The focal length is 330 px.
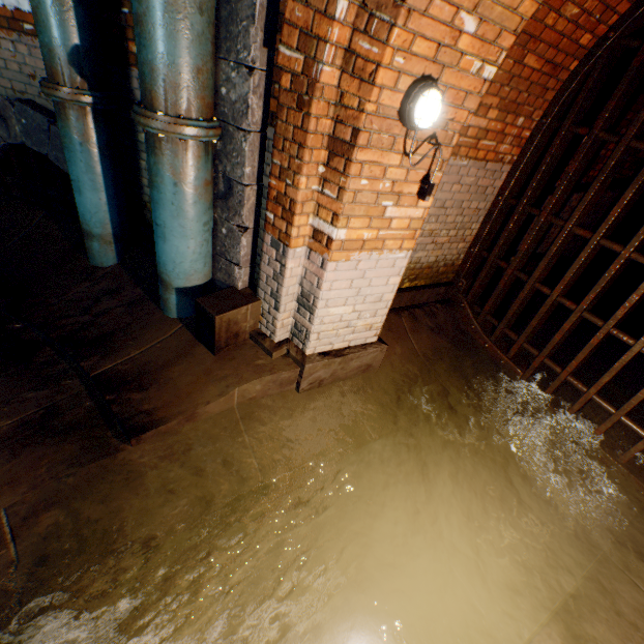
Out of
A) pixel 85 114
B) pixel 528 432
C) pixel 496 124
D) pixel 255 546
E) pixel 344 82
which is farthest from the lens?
pixel 528 432

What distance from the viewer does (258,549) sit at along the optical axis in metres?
2.37

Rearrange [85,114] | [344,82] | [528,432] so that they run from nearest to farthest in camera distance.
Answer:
1. [344,82]
2. [85,114]
3. [528,432]

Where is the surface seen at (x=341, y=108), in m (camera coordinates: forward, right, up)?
(2.12, 0.12, 1.38)

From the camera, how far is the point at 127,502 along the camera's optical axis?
2.31 meters

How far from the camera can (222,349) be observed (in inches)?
123

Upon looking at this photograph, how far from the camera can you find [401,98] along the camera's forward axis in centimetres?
201

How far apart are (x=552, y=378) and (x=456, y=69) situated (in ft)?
14.3

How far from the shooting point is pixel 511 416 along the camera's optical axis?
3.95 metres

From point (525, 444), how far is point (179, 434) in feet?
11.7

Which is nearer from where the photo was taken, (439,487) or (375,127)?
(375,127)

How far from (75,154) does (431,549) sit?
15.3 ft

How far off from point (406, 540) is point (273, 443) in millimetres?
1298

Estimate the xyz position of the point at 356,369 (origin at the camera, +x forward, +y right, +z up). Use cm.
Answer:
(356, 37, -51)

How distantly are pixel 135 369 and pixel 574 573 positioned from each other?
4050mm

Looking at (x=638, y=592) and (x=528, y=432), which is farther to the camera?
(x=528, y=432)

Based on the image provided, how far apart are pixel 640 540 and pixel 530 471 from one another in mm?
896

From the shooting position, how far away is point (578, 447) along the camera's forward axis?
3776mm

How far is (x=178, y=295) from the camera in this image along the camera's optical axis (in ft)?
10.7

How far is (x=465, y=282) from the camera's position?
4712mm

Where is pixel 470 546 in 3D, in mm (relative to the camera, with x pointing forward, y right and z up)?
(2683, 1200, -1809)

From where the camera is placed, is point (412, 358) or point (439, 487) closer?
point (439, 487)

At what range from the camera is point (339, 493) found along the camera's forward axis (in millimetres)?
2804
